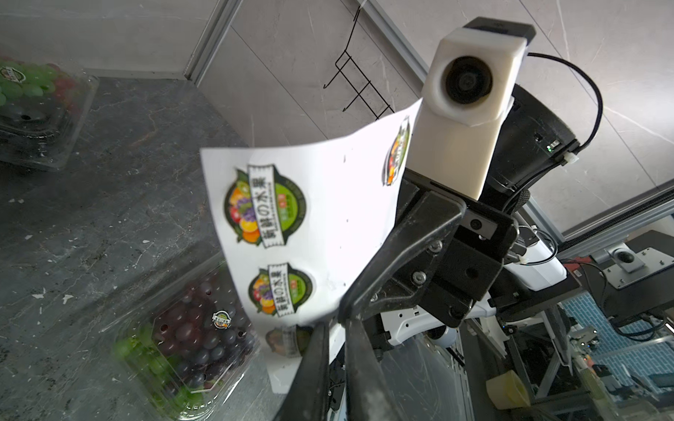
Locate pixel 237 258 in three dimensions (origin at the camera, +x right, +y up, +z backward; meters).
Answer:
(-0.025, -0.011, -0.063)

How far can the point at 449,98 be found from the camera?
113 mm

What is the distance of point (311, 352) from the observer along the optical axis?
0.08 metres

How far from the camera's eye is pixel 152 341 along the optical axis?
29.5 centimetres

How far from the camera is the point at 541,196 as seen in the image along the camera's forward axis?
61.4 cm

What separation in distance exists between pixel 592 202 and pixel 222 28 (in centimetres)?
104.4

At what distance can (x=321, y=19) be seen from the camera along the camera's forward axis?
608 mm

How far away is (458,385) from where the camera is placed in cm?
83.7

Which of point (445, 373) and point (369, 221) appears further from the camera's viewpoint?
point (445, 373)

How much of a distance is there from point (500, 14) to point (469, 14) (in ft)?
0.20

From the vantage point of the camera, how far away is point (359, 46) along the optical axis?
0.61 metres

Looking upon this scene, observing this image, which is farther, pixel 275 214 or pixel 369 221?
pixel 369 221

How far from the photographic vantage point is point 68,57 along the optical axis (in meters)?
0.47

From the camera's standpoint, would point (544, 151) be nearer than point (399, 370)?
Yes

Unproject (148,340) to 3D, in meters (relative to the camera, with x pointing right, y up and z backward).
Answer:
(-0.219, -0.140, -0.294)

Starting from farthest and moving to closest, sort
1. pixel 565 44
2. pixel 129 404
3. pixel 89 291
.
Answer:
1. pixel 565 44
2. pixel 89 291
3. pixel 129 404

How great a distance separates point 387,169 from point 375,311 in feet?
0.23

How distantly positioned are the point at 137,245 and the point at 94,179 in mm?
126

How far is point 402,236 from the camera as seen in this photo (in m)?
0.11

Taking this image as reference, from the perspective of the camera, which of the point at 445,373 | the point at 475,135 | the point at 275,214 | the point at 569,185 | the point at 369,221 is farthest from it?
the point at 445,373

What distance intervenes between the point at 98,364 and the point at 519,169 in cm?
48.1

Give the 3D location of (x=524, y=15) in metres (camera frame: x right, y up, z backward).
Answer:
(0.394, 0.383, -0.496)

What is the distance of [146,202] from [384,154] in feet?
1.67
